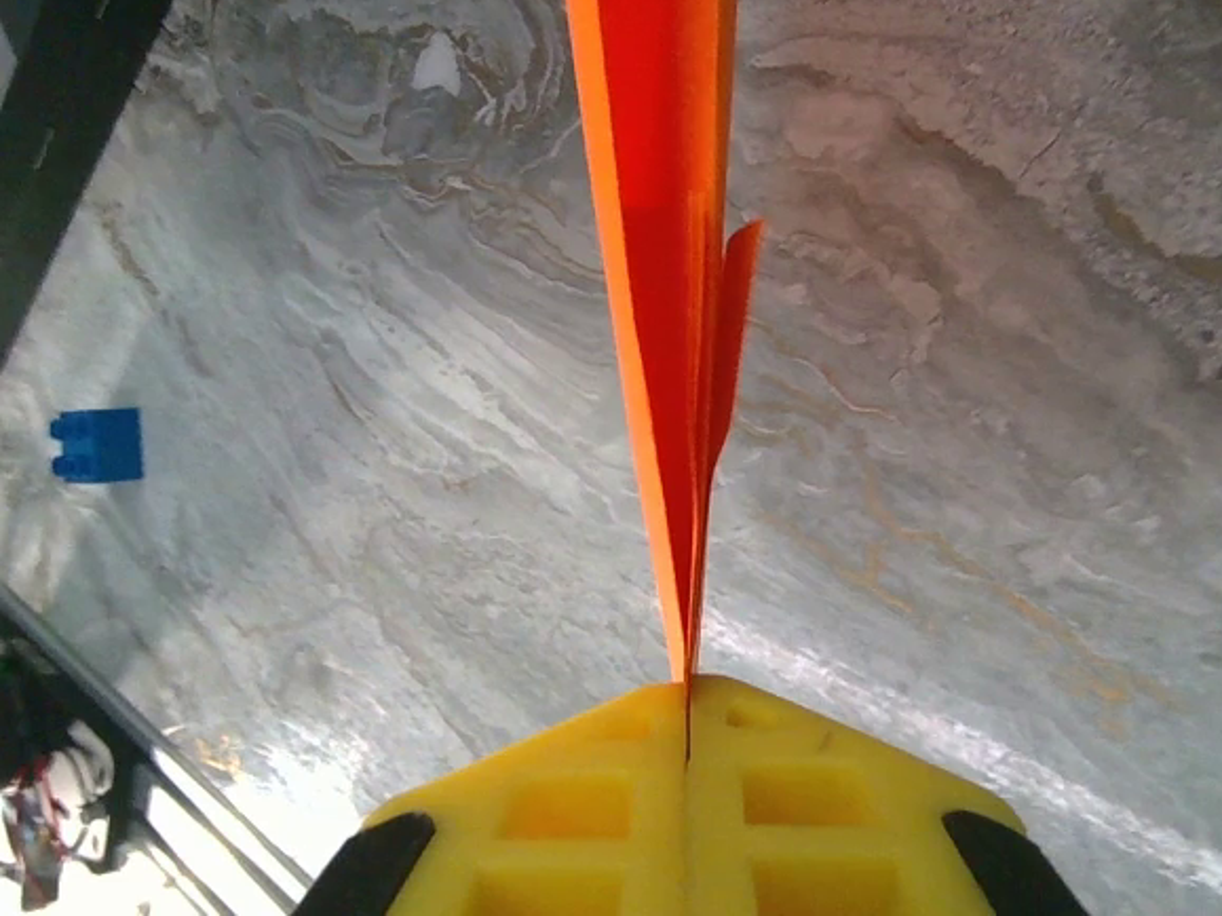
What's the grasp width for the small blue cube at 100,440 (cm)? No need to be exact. 3 centimeters
